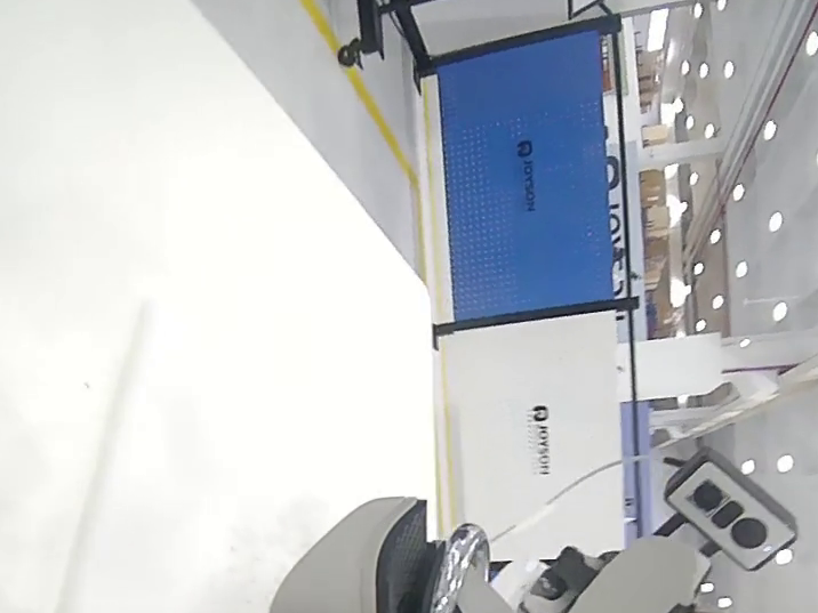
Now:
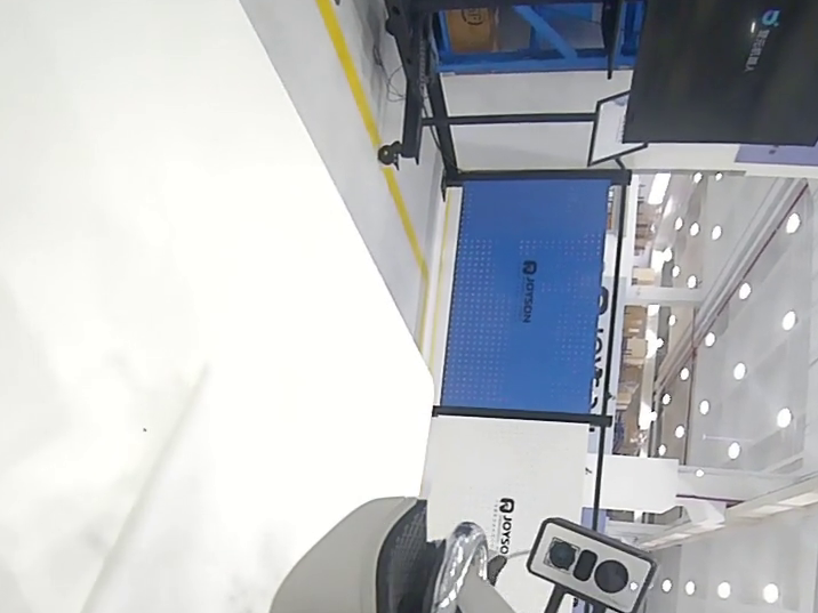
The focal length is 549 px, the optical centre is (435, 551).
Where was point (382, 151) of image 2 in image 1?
[341, 53]
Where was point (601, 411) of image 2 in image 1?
[626, 294]
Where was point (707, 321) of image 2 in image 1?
[733, 172]
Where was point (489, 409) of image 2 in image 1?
[504, 315]
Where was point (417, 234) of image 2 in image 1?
[397, 139]
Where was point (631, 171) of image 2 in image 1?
[619, 15]
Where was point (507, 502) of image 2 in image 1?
[540, 410]
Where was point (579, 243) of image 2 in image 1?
[576, 110]
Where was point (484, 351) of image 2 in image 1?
[491, 252]
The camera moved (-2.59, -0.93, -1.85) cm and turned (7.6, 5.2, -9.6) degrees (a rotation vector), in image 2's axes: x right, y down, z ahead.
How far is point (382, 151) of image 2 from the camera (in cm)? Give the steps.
Same point in image 1: (341, 53)
Lens distortion: too large to triangulate
Depth ≈ 221.6 cm
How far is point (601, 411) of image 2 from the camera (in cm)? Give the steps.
Same point in image 1: (626, 294)
Lens distortion: small
Corrected for the turn = (626, 294) rotated by (-7.6, -5.2, 9.6) degrees = (595, 412)
Disparity in x = 595 − 601 = -6 px, too small to triangulate
Depth ≈ 316.7 cm
